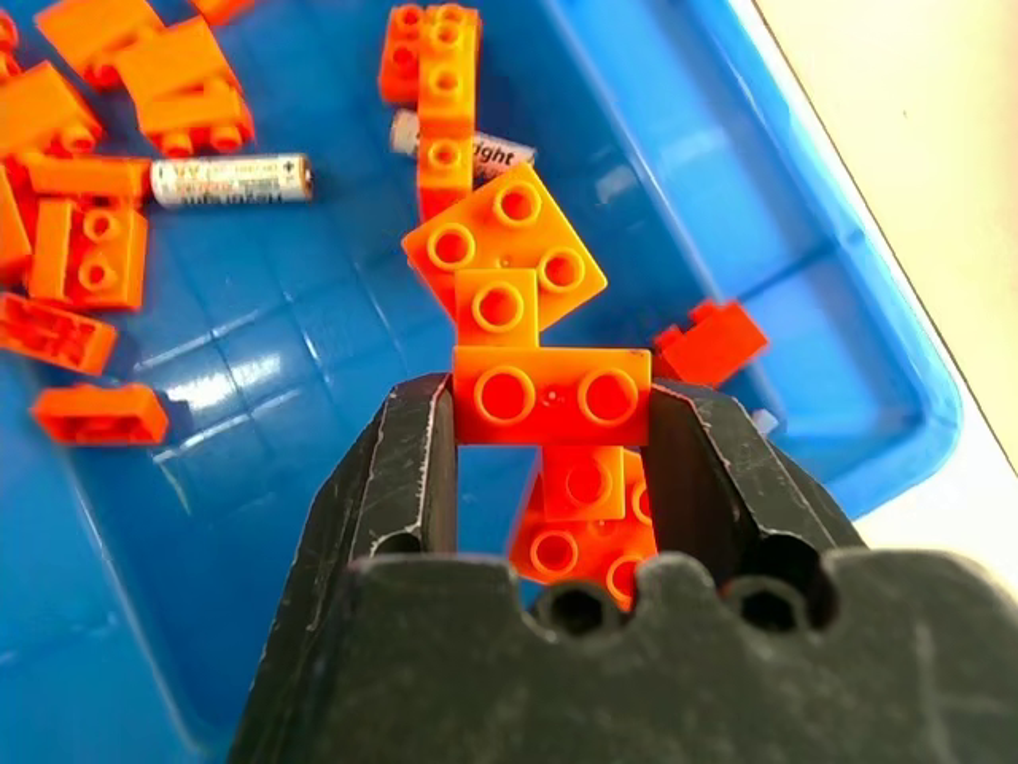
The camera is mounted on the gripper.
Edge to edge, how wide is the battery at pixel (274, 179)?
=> 0.013 m wide.
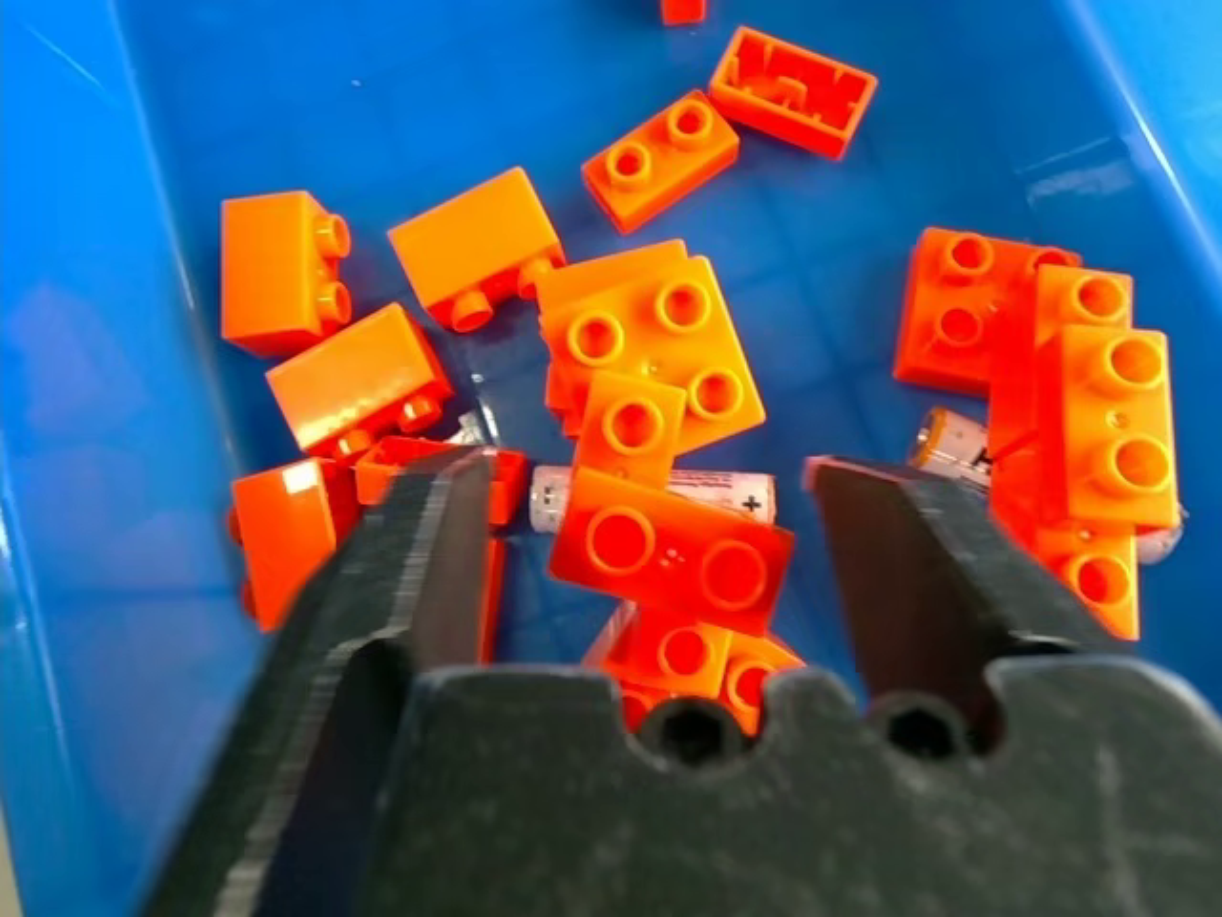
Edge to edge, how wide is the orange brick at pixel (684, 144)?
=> 0.016 m wide.
